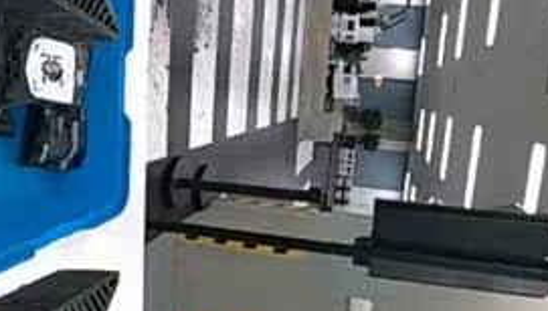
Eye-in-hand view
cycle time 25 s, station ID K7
Is point <413, 267> nearer to the camera than point <132, 53>, or the other way round? Point <132, 53>
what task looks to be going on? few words Possibly picking from a blue container
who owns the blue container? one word Unknown
For this image, is the camera closer to point <77, 186> or not, when compared with the point near <53, 132>? No
distance camera point <128, 172> 0.55 m
Camera-to-point <195, 3> range? 2.68 m
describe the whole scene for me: The view is turned sideways, with part of a blue container on a white surface at the left and dark ridged gripper fingers at the edge. Past it there's a grey floor with white stripes, black posts and some yellow-and-black striped markings. Further back is a large indoor space with plants and rows of long ceiling lights.
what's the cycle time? The cycle time is 25 s.
